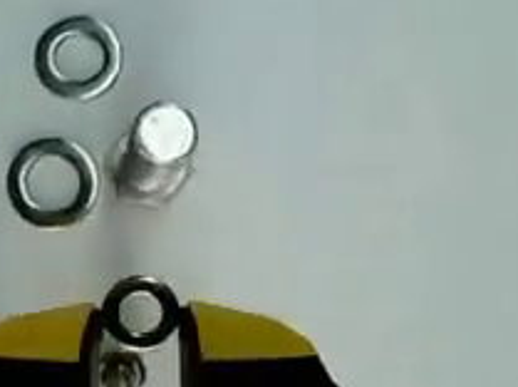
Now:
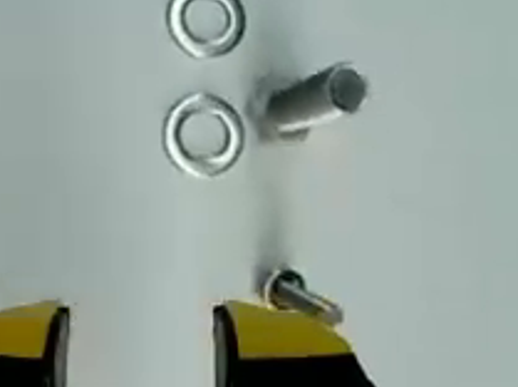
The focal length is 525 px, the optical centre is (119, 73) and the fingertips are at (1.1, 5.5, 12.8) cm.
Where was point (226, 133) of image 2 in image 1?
[79, 182]
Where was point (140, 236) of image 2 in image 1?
out of view
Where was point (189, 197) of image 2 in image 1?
[31, 250]
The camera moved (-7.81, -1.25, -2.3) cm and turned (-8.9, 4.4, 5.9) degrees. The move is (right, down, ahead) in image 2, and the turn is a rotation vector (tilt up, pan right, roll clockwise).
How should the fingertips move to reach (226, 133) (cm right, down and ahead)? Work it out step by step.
Match in image 1: (79, 182)
Lens distortion: small
Corrected for the turn = (79, 182) rotated by (8.9, -4.4, -5.9) degrees = (47, 105)
Disparity in x = 47 - 226 = -179 px
Pixels from centre = 47 - 119 = -72 px
Depth = (focal length * move right - pixels from centre * move ahead) / disparity = (525 * (-7.81) - (-72) * (-2.3)) / (-179) = (-4100.25 - 165.6) / (-179) = -4265.85 / (-179) = 23.8 cm
Right of the camera = (x - centre x) * depth / focal length = (226 - 119) * 23.8 / 525 = 4.9 cm
Down from the camera = (y - centre y) * depth / focal length = (133 - 73) * 23.8 / 525 = 2.7 cm
Offset = (right, down, depth) - fingertips = (4.9, 2.7, 23.8) - (1.1, 5.5, 12.8) = (3.8, -2.8, 11.0) cm
Between the fingers? no
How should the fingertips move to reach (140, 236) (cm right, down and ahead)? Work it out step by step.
Match in image 1: out of view, so can't triangulate
Depth: about 22.6 cm
Right of the camera: about 0.9 cm
Down from the camera: about 7.3 cm
Offset = (right, down, depth) - fingertips = (0.9, 7.3, 22.6) - (1.1, 5.5, 12.8) = (-0.2, 1.8, 9.8) cm
Between the fingers? no
